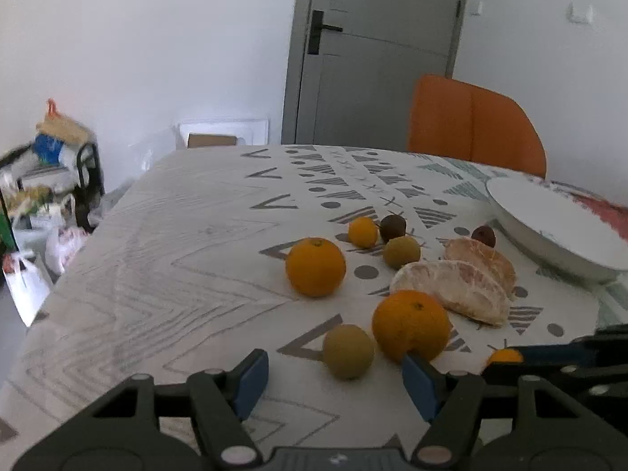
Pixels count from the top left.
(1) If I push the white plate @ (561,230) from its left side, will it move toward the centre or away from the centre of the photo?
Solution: away from the centre
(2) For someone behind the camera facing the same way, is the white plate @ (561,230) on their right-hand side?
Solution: yes
